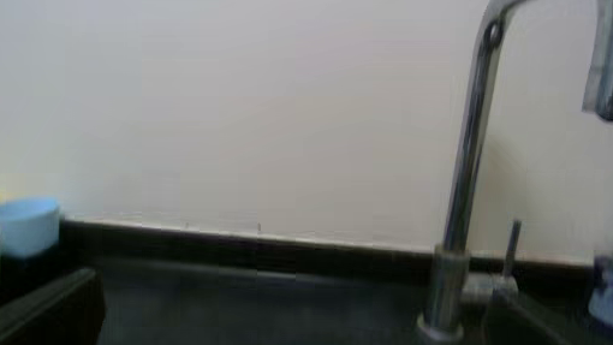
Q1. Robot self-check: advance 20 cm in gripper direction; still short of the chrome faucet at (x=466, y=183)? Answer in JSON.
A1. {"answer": true}

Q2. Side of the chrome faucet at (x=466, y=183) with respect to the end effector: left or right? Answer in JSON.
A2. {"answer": "right"}

